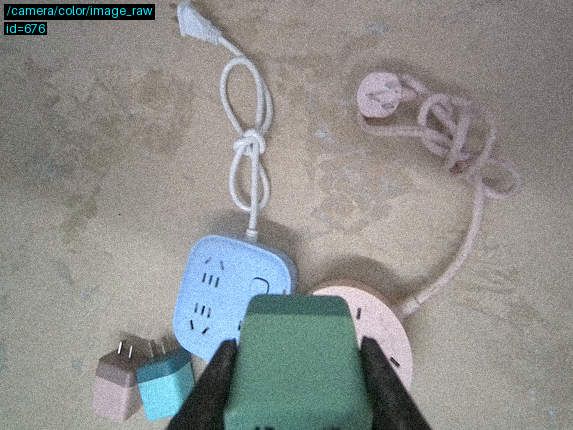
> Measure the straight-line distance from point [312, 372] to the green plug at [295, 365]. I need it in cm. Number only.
0.5
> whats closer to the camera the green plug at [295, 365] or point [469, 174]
green plug at [295, 365]
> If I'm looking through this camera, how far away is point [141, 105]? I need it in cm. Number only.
31.1
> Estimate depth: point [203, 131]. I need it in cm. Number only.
29.0
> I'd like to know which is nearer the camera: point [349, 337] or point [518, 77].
point [349, 337]
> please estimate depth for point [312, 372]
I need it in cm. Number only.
8.4
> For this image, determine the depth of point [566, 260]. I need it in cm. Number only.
20.9
